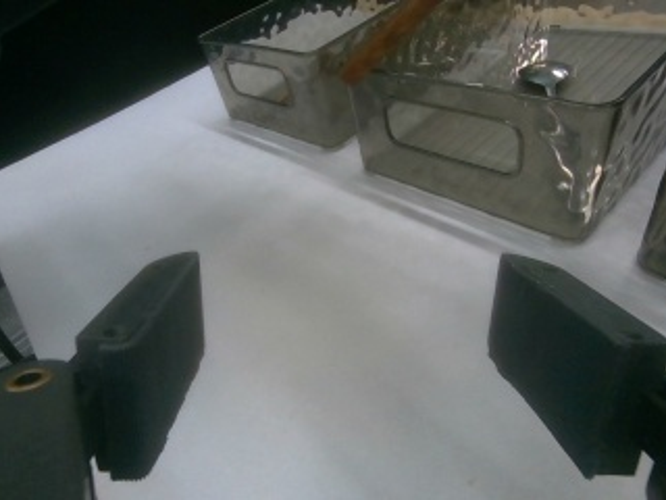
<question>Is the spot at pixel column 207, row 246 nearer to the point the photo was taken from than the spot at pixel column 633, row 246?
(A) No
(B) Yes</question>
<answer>A</answer>
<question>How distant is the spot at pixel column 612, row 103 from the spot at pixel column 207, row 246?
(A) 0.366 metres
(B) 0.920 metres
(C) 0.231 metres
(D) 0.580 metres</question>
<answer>C</answer>
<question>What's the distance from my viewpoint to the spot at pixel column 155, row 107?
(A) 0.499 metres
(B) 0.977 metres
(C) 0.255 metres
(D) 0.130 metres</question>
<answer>A</answer>
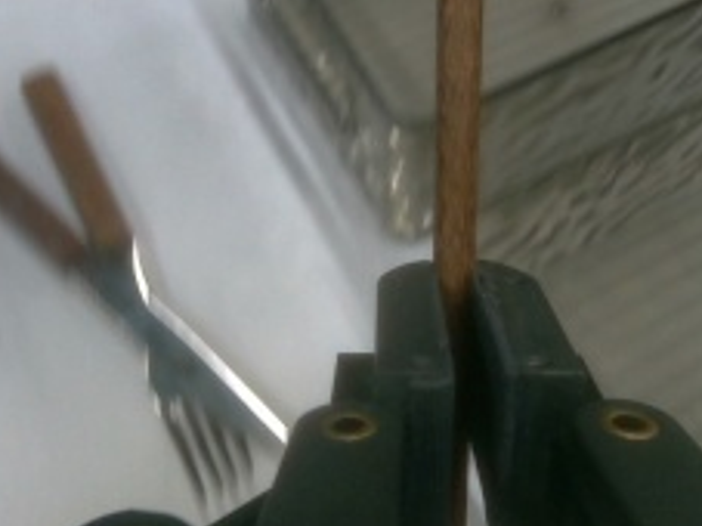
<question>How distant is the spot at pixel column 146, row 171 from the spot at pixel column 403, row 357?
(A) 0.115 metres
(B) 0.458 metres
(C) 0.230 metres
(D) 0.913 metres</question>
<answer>C</answer>
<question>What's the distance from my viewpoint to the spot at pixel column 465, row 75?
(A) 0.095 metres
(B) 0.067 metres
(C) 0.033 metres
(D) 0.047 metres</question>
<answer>A</answer>
